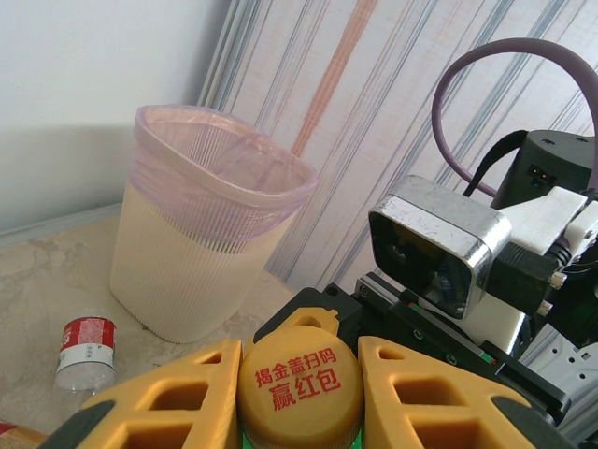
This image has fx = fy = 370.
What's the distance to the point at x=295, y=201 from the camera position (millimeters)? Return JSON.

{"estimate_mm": 518}

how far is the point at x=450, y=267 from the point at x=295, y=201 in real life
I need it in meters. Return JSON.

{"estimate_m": 0.403}

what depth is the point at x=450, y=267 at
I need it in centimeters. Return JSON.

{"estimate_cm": 12.1}

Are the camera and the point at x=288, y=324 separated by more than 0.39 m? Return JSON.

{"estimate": false}

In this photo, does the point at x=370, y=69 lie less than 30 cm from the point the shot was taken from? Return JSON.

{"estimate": false}

